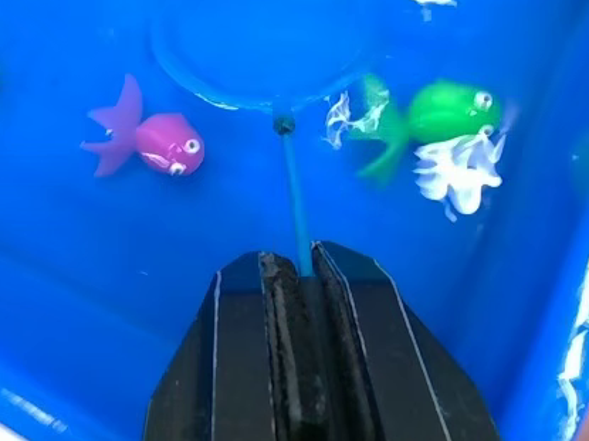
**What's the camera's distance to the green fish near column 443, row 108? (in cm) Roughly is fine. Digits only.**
15

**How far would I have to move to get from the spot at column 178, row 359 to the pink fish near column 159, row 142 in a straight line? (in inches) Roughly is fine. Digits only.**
4

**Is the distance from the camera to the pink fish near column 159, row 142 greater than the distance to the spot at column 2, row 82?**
no

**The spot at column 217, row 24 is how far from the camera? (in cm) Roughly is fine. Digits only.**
17

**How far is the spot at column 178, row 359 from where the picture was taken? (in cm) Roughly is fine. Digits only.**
7

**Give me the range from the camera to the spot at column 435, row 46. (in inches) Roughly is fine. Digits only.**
6

